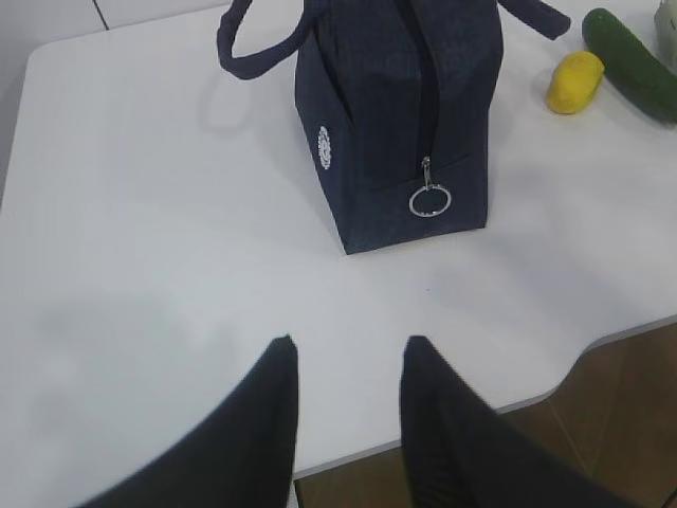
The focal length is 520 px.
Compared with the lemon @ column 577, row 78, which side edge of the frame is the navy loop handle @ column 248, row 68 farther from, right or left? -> right
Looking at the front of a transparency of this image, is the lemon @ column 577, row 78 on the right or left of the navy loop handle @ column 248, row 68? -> right
